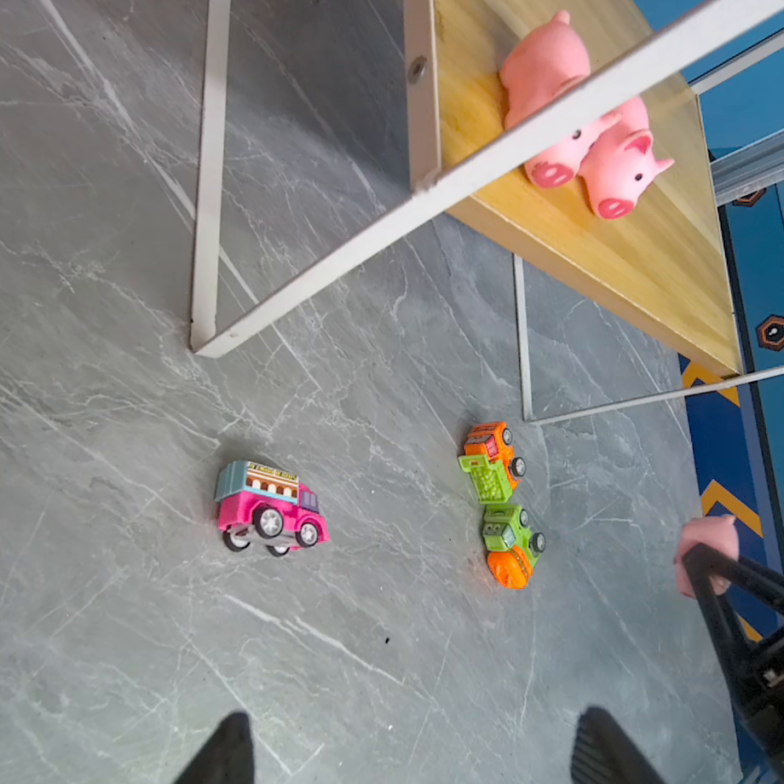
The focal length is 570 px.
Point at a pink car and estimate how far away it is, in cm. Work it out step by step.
Pixel: (266, 504)
Edges: (218, 520), (311, 492)
Span in pixels = √((311 - 218)² + (520 - 492)²) = 97 px
True span ≈ 4.3 cm
Depth = focal length · true span / span in pixels = 570 · 4.3 / 97 = 25.3 cm
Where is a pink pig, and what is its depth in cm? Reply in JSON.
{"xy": [544, 68], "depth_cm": 18.5}
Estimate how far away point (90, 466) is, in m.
0.233
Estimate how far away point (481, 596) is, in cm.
39.6
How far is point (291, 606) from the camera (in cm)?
28.8
